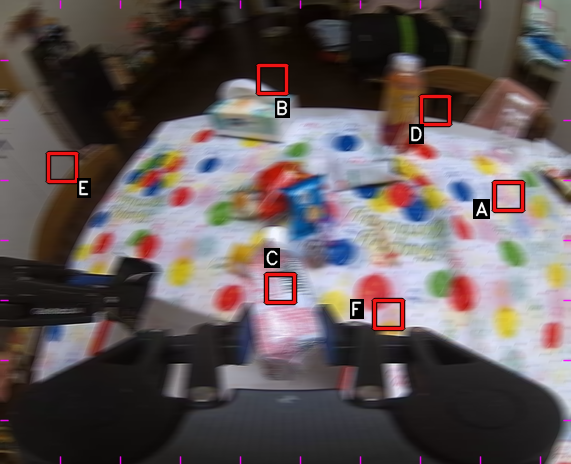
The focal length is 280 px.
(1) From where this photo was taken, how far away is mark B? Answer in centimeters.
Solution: 215.7 cm
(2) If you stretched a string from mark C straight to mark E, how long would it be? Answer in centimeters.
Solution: 225.8 cm
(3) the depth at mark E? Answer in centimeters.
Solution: 159.5 cm
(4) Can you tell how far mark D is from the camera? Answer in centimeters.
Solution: 78.6 cm
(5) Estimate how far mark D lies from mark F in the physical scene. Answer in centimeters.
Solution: 76.6 cm
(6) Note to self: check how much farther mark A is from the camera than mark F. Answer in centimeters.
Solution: 6.1 cm
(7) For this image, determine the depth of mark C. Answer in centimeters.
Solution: 13.8 cm
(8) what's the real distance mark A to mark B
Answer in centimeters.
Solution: 220.0 cm
